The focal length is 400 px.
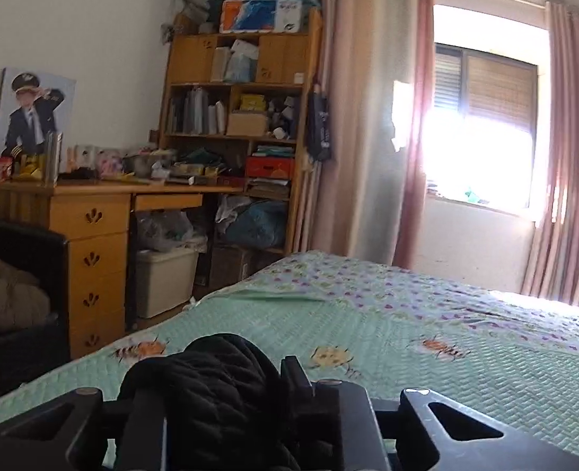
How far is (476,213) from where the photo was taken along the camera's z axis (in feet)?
8.171

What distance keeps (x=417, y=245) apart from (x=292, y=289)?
5.155 ft

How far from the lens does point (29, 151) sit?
4.786ft

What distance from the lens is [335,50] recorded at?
2.451 m

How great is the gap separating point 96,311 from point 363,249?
168.3 cm

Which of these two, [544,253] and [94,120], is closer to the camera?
[94,120]

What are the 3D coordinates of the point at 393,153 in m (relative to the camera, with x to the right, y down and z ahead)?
(0.676, -0.534, 2.461)

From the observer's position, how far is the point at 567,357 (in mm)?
867

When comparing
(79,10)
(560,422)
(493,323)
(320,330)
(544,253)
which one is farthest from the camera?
(544,253)

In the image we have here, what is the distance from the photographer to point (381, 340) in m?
0.860

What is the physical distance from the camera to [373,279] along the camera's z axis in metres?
1.470

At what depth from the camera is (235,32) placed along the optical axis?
2.306 m

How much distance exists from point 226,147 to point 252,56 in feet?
2.033

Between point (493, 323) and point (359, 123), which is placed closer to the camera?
point (493, 323)

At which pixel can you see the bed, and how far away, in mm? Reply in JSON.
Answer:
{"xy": [434, 329], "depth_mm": 989}

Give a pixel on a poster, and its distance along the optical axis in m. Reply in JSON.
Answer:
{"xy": [36, 116], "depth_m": 1.459}

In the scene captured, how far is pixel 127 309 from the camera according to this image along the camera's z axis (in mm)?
1631

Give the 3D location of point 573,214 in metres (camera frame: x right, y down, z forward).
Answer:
(1.920, -0.189, 2.153)

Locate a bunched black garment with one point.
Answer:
[220, 371]

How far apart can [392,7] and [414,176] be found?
4.021 feet

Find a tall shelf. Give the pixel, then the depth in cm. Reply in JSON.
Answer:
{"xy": [237, 106], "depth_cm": 245.2}
